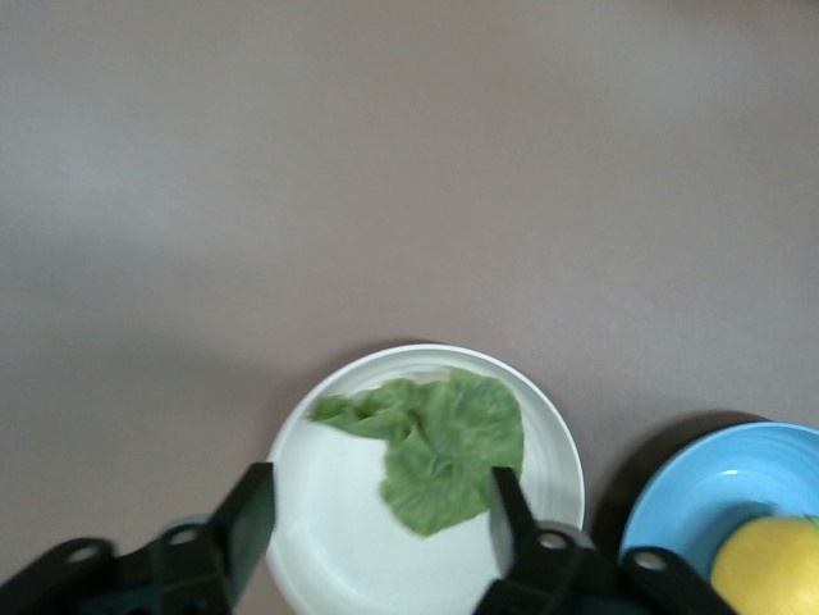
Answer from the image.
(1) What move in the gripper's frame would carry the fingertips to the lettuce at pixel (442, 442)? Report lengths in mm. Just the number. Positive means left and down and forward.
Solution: (-27, 29, 136)
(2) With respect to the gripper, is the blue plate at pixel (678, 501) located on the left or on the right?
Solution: right
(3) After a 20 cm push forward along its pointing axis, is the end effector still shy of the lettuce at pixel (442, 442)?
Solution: no
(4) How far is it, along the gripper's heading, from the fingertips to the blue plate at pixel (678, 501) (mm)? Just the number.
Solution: 144
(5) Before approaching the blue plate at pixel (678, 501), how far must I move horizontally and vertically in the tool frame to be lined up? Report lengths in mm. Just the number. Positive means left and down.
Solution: (-179, 71)
